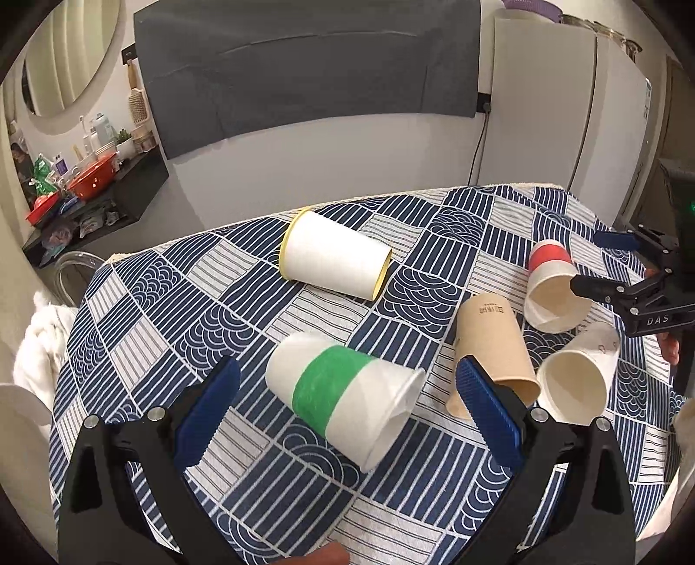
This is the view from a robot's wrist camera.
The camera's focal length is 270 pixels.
Q: Does the yellow-lined cup at pixel (335, 257) or the spot at (309, 381) sit farther from the camera?
1) the spot at (309, 381)
2) the yellow-lined cup at pixel (335, 257)
A: 2) the yellow-lined cup at pixel (335, 257)
Q: What's the depth to the spot at (433, 468)?
1) 15.3 cm
2) 24.6 cm
A: 1) 15.3 cm
Q: Distance from the yellow-lined cup at pixel (335, 257) to the spot at (309, 381)?
1) 11.5 cm
2) 7.8 cm
A: 1) 11.5 cm
Q: How much distance separates the camera from the table at pixel (143, 278)?
1) 14.6 cm
2) 29.8 cm
A: 2) 29.8 cm
Q: How far off is the table at pixel (143, 278) from the brown cup at pixel (495, 348)?
1) 6.1 cm
2) 11.5 cm
3) 21.7 cm
4) 41.1 cm
A: 4) 41.1 cm
Q: How far away from the viewer does the brown cup at pixel (495, 348) sit?
1) 15.1 cm
2) 28.4 cm
3) 99.6 cm
4) 53.2 cm
A: 1) 15.1 cm
Q: If I'm looking through this camera, how far away is the spot at (360, 195)?
1) 418.4 cm
2) 260.6 cm
3) 101.1 cm
4) 162.3 cm
A: 3) 101.1 cm
